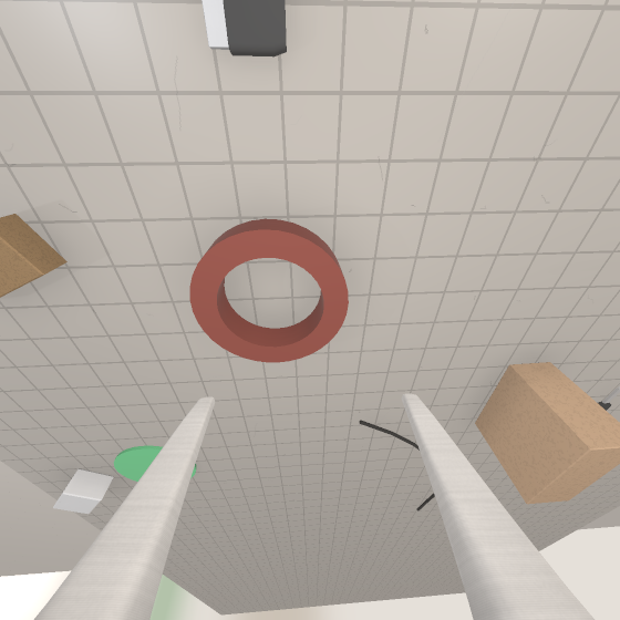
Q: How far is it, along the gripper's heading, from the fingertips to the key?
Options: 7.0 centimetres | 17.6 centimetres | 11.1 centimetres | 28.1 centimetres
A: 11.1 centimetres
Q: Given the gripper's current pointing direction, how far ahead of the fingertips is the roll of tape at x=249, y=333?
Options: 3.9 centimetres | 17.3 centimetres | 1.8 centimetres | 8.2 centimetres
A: 8.2 centimetres
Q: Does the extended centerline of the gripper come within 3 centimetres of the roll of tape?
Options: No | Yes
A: No
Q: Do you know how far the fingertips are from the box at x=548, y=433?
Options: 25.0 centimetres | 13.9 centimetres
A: 25.0 centimetres
